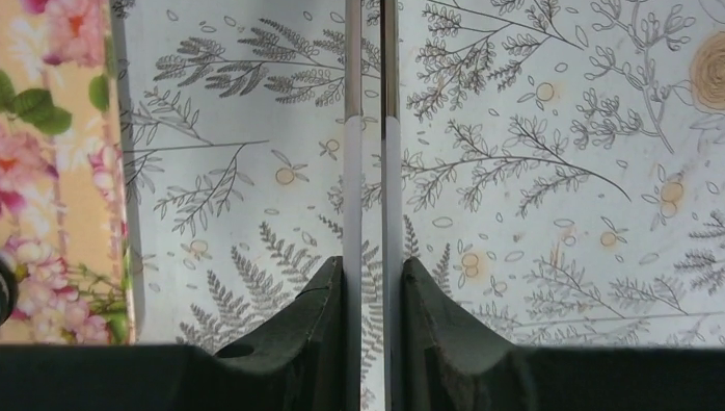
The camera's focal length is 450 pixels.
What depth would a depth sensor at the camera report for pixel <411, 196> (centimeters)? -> 22.7 centimeters.
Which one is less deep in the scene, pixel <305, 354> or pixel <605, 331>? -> Pixel <305, 354>.
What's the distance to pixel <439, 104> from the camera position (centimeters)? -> 21.8 centimeters.
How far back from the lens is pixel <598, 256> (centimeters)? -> 24.4 centimeters.
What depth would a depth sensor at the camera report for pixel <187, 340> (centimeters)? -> 23.8 centimeters.
